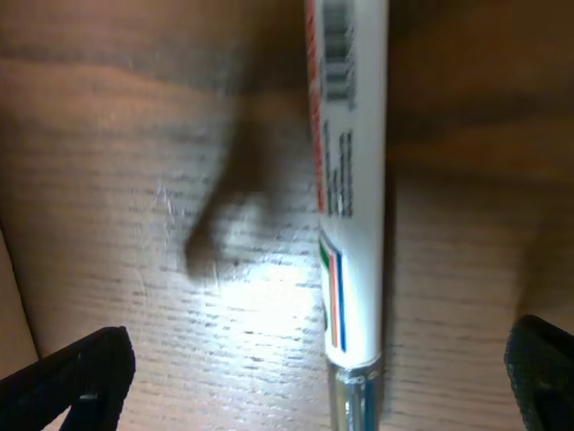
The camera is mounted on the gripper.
Q1. Estimate the left/right move needed to align the gripper with the whiteboard marker at (346, 22). Report lengths in inches. Tell me briefly.
A1. About 0.2 inches right.

Q2. Is the whiteboard marker at (346, 22) higher or lower than the gripper's aim point in the wrist camera, and by what distance? Report lengths in inches. Tell me briefly.
A2. Around 2.9 inches up, I think.

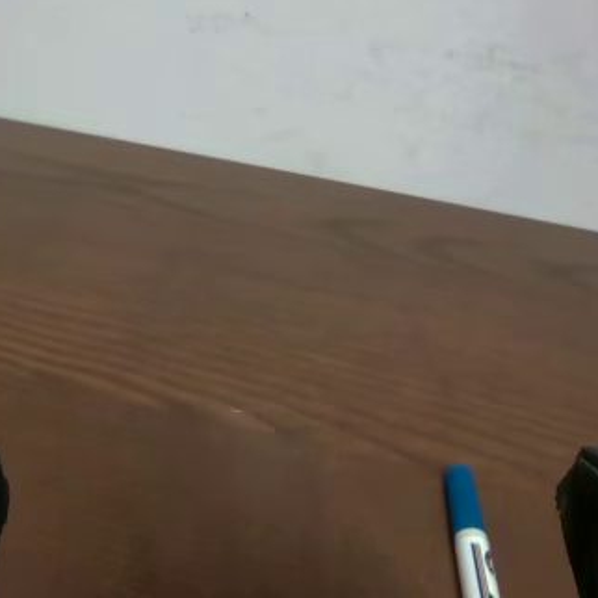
Q3. Estimate the left/right move needed to align the gripper with the blue cap at (467, 517). Report lengths in inches. Tell me briefly.
A3. About 3.4 inches right.

Q4. Is the blue cap at (467, 517) higher or lower than the gripper's aim point in the wrist camera, and by what distance? Report lengths in inches. Tell me briefly.
A4. Around 6.1 inches down, I think.

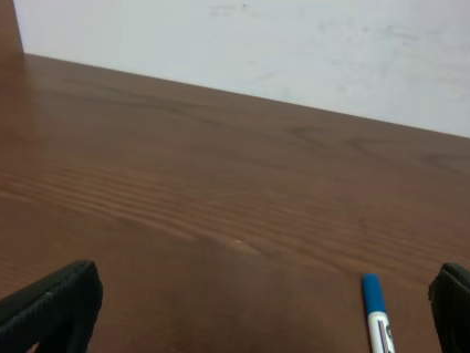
Q5. Estimate the left/right move needed to align the gripper with the blue marker at (377, 319). Report lengths in inches. Tell me briefly.
A5. About 3.3 inches right.

Q6. Is the blue marker at (377, 319) higher or lower than the gripper's aim point in the wrist camera, and by what distance? Report lengths in inches. Tell me briefly.
A6. Around 6.0 inches down, I think.

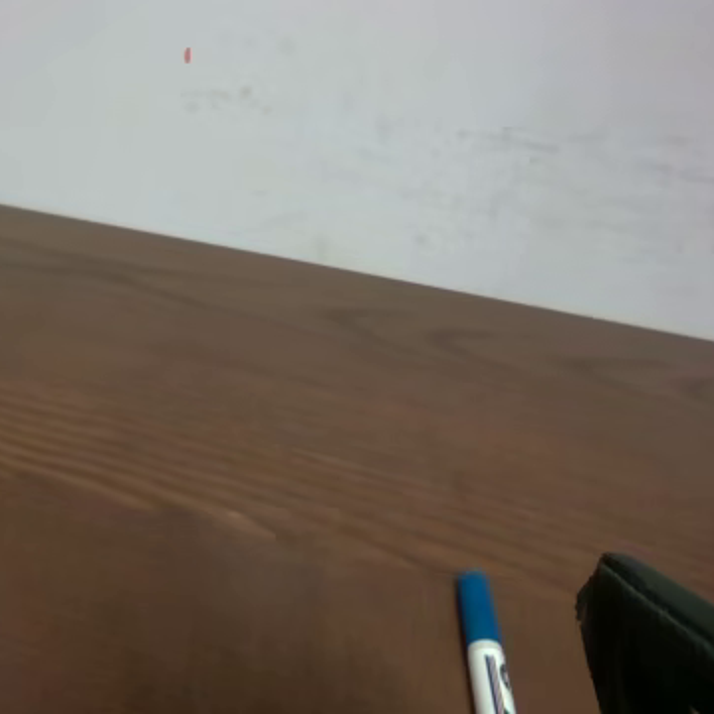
Q7. Estimate the left/right move needed to align the gripper with the blue marker at (484, 655). Report lengths in inches. Tell me briefly.
A7. About 3.3 inches right.

Q8. Is the blue marker at (484, 655) higher or lower than the gripper's aim point in the wrist camera, and by what distance? Report lengths in inches. Tell me briefly.
A8. Around 6.1 inches down, I think.

